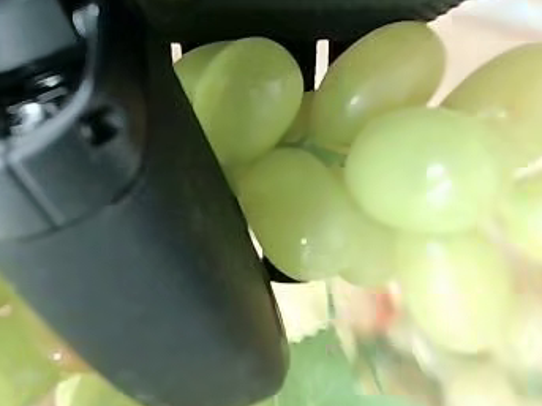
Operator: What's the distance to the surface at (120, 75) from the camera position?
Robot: 5.1 centimetres
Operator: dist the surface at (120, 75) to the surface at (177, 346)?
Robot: 3.9 centimetres
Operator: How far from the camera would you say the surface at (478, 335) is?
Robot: 9.4 centimetres
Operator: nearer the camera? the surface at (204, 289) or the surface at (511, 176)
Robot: the surface at (204, 289)
